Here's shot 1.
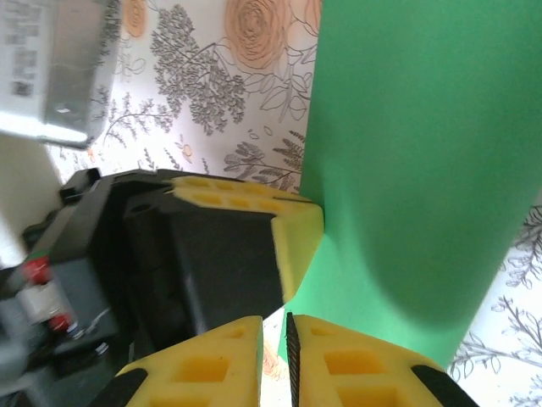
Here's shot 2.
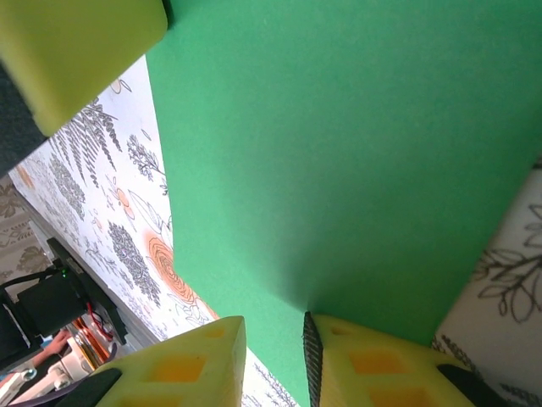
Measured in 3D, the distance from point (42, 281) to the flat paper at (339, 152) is 17.9 in.
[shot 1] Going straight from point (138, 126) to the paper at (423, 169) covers 8.0 in.
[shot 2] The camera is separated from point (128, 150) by 5.2 in.
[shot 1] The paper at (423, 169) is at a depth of 4.2 in.
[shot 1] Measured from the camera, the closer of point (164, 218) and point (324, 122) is point (164, 218).
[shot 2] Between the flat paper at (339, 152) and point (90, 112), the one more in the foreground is the flat paper at (339, 152).
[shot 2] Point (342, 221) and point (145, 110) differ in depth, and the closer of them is point (342, 221).
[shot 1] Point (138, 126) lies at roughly 9.5 in from the camera.
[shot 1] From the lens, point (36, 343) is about 3.0 in away.
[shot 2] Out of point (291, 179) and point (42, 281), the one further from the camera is point (42, 281).
